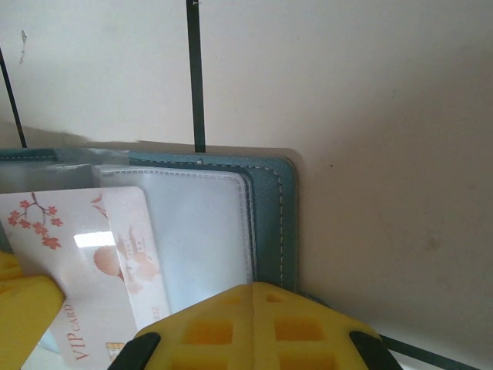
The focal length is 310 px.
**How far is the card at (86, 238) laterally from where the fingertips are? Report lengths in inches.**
left 2.3 in

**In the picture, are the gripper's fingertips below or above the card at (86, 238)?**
below

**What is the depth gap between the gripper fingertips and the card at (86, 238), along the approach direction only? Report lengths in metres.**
0.021 m

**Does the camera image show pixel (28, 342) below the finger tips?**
yes

